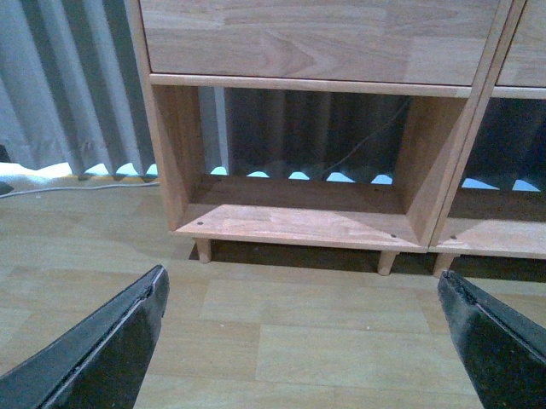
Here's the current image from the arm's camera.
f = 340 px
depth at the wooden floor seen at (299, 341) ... 0.701 meters.
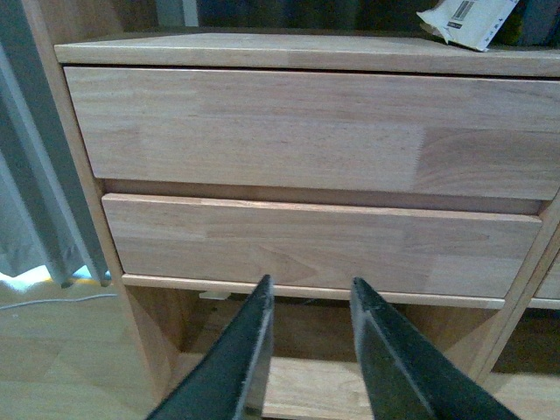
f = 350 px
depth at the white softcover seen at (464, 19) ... 0.379 meters.
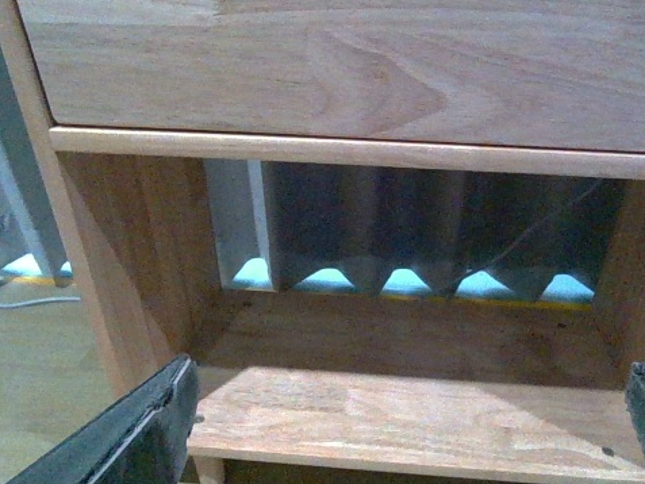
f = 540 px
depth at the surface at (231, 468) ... 0.719 meters.
